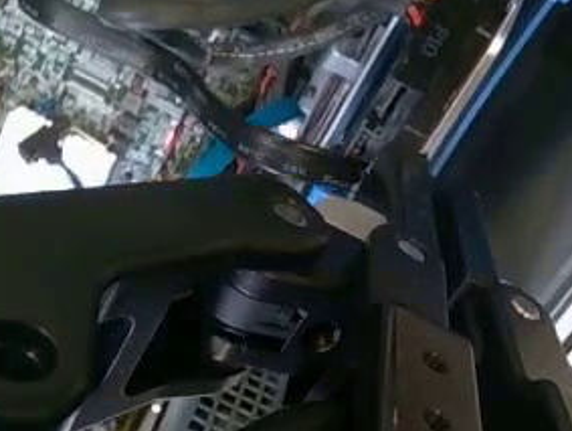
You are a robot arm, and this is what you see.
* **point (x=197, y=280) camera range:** 0.103 m
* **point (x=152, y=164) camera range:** 0.345 m
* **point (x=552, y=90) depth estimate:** 0.275 m
